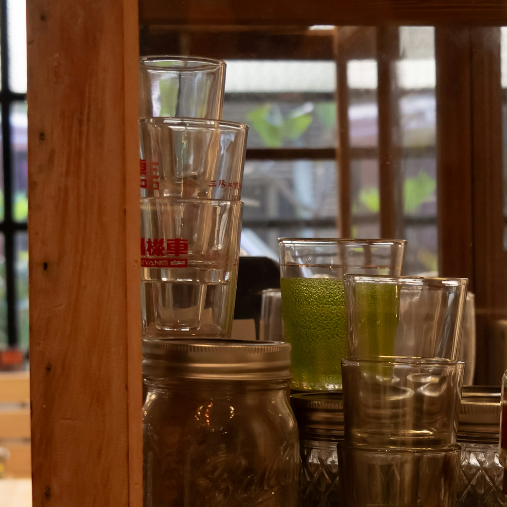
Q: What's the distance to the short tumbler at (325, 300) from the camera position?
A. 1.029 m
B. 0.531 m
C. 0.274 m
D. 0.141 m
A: A. 1.029 m
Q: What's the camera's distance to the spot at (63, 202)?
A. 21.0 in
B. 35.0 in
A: B. 35.0 in
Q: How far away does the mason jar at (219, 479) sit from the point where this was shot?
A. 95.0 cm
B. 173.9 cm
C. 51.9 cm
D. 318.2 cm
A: A. 95.0 cm
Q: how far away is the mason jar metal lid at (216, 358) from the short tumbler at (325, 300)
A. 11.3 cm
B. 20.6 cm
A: A. 11.3 cm
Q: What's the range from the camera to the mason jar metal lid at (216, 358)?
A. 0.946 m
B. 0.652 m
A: A. 0.946 m
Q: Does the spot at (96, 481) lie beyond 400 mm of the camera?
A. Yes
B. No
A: A. Yes
